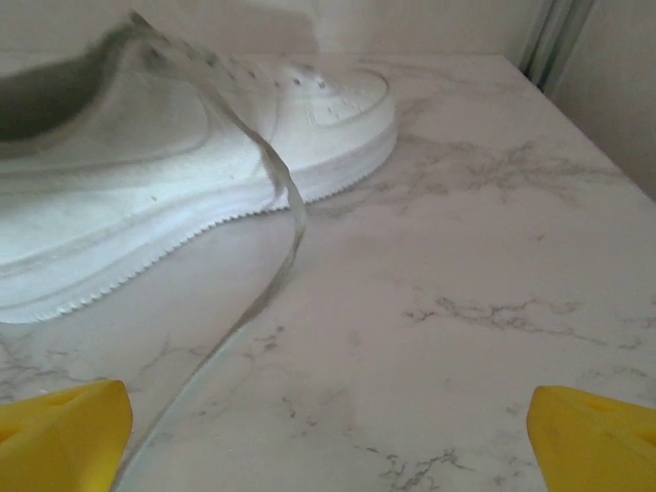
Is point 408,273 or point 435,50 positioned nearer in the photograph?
point 408,273

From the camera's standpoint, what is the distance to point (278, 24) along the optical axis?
41.2 centimetres

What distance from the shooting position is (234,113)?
0.649 ft

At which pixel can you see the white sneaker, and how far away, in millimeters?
(155,174), 184 millimeters

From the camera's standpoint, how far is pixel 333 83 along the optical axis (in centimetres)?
23.8

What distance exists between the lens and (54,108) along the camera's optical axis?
7.47 inches

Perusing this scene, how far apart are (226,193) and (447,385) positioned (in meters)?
0.150

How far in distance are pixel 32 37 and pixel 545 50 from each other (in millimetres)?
533

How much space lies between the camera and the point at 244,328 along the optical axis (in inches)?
7.78

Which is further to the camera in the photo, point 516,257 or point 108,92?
point 516,257

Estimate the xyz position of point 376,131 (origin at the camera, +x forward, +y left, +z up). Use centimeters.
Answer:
(26.6, -3.2, 7.8)

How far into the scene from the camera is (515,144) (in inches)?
12.96

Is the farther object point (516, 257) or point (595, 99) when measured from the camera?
point (595, 99)

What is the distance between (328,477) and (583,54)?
468 mm

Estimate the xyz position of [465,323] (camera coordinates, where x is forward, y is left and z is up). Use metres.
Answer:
(0.206, -0.071, -0.038)

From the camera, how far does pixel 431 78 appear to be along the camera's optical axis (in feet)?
1.338

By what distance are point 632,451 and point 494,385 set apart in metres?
0.127

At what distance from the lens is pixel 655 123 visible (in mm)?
336
